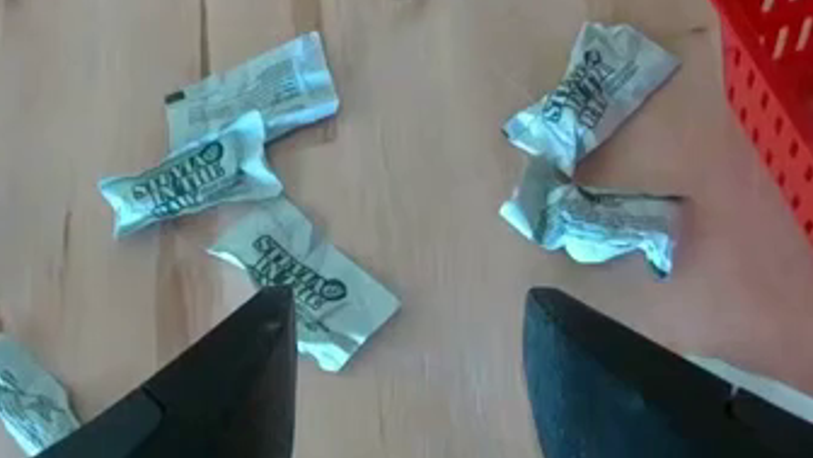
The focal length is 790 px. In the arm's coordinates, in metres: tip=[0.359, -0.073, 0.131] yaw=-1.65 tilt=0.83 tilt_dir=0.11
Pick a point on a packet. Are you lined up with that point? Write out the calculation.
Packet: pixel (272, 245)
Where the gripper would land if lowered vertically: (471, 445)
Error right in the image ≈ -0.057 m
Error up in the image ≈ 0.061 m
Image right, in the arm's axes = (cos(yaw), sin(yaw)) = (cos(-1.65), sin(-1.65)) = (-0.079, -0.997)
Image up, in the arm's axes = (-sin(yaw), cos(yaw)) = (0.997, -0.079)
Move = error right × image right + error up × image up = -0.057 × (-0.079, -0.997) + 0.061 × (0.997, -0.079) = (0.065, 0.052) m
New position = tip + move = (0.359, -0.073) + (0.065, 0.052) = (0.424, -0.021) m
Distance to move = √(0.065² + 0.052²) = 0.083 m
Lined up (within 0.02 m)? 0.083 ≥ 0.02, so no
